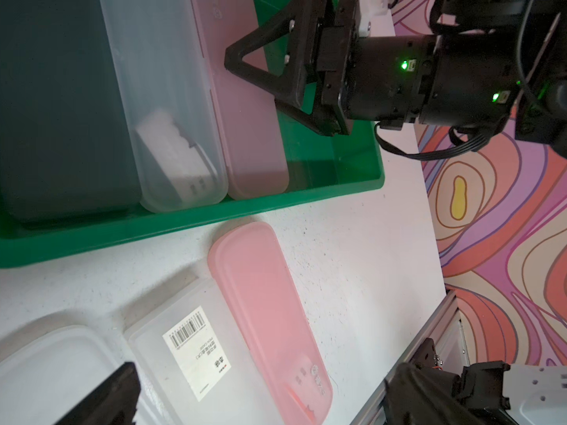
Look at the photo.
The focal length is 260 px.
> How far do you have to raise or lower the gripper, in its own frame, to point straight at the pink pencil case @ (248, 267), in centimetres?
5.0cm down
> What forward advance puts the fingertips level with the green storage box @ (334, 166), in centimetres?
About 30.2cm
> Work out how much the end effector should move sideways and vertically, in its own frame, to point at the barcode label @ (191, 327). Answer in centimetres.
5.3cm left, then 5.8cm down
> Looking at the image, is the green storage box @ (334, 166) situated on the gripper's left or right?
Right
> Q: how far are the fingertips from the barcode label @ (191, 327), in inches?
About 4.4in
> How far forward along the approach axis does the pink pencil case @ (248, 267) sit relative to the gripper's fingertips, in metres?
About 0.139m
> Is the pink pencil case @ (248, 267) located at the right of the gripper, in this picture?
No
